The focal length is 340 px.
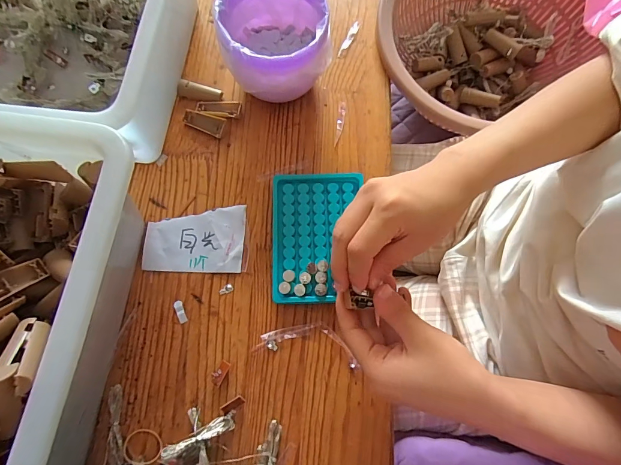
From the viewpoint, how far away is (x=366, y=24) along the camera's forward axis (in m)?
0.430

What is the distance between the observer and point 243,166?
1.242 ft

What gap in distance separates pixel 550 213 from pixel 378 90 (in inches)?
8.84

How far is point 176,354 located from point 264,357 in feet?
0.269

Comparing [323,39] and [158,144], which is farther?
[158,144]

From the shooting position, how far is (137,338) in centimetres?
32.5

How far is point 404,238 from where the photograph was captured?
24.1 cm

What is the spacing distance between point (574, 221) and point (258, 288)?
28.7cm

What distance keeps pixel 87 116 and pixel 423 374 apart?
0.303 meters

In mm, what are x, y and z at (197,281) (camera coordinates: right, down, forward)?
(-112, 49, 342)

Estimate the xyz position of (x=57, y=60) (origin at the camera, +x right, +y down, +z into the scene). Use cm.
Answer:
(-28.4, -19.4, 38.8)

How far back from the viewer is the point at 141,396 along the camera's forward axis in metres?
0.311

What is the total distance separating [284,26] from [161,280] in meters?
0.308

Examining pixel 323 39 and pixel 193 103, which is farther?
pixel 193 103

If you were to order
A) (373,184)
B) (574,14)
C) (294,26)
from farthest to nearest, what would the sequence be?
(574,14)
(294,26)
(373,184)

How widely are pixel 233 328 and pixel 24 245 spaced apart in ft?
0.594

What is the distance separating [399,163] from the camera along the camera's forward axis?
423mm

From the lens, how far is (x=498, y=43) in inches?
18.37

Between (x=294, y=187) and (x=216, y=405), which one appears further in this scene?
(x=294, y=187)

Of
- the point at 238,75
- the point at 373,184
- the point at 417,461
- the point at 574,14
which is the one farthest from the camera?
the point at 574,14

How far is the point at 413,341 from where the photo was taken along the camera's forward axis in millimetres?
234

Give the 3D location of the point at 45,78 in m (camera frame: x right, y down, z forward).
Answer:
(-0.296, -0.173, 0.386)

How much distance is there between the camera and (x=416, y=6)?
0.483m
